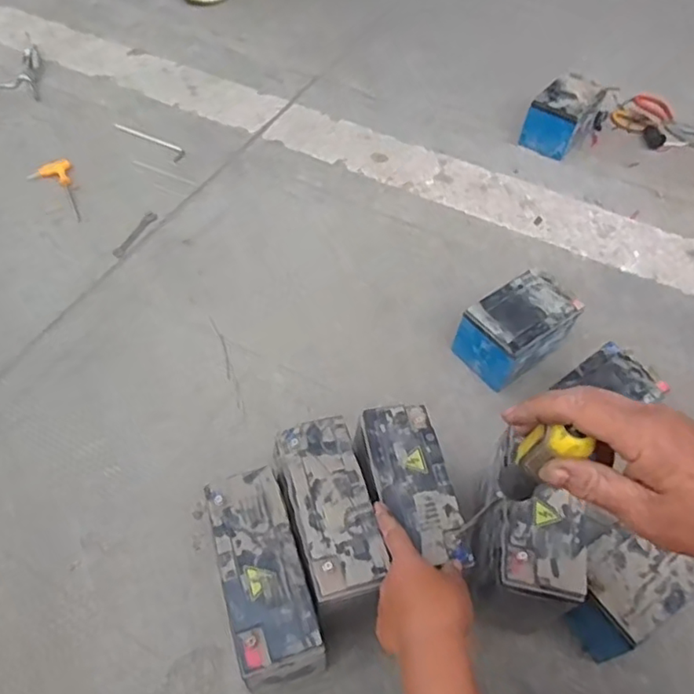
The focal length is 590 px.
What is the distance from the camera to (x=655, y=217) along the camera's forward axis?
118.7cm

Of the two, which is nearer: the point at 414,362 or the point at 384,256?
the point at 414,362

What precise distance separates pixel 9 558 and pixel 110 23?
1.398 m

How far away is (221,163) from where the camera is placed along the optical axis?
1195 mm

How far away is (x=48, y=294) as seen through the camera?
94.5 centimetres

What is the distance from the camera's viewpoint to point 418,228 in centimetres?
111.0

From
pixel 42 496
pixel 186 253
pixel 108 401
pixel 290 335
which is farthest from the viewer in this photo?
pixel 186 253

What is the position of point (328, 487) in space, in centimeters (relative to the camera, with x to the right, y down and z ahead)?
(-1.9, 14.2, 58.5)

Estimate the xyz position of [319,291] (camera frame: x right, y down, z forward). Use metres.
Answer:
(-0.048, -0.094, 1.001)

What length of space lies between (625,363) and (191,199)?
0.800 meters

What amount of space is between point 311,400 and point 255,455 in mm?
118

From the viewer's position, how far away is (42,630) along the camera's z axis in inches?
25.58

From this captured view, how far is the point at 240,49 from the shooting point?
1521 mm

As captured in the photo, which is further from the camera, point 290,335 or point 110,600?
point 290,335

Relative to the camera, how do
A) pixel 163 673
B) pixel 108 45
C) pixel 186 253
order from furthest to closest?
pixel 108 45, pixel 186 253, pixel 163 673

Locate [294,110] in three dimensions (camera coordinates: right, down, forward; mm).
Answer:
(-118, -526, 1317)

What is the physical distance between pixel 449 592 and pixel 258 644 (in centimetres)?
17.2

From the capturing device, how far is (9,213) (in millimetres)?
1059

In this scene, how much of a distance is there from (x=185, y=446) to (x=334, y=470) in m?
0.284

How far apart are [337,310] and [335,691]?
553mm

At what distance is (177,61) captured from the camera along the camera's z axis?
1467mm

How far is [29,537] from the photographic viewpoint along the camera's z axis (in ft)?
2.313
